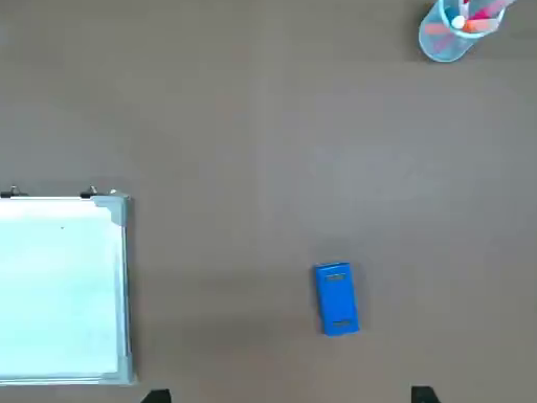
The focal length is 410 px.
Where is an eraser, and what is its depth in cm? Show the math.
Location: (337, 299)
Edges: (331, 262), (340, 335)
Apparent size = sqrt((340 - 331)^2 + (335 - 262)^2) = 74 px
True size: about 11.3 cm
Depth = focal length * true size / apparent size = 410 * 11.3 / 74 = 62.6 cm
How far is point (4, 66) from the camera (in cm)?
60.4
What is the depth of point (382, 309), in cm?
65.6
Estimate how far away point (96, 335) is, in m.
0.633
